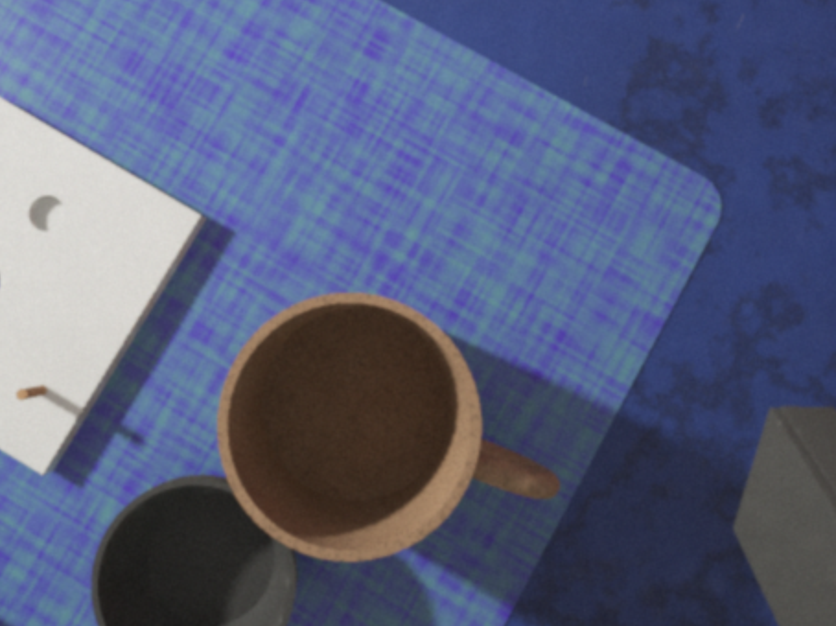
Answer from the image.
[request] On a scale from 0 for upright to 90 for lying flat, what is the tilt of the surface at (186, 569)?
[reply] 90 degrees
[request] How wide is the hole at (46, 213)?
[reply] 0.017 m
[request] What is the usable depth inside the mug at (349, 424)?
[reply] 0.077 m
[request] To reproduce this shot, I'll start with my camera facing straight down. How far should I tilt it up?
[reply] 3 degrees
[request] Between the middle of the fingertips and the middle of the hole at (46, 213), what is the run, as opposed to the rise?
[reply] 0.157 m
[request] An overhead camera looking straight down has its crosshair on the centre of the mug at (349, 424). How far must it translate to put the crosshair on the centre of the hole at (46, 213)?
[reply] 0.165 m
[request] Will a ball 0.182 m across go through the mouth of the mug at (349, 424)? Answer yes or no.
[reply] no
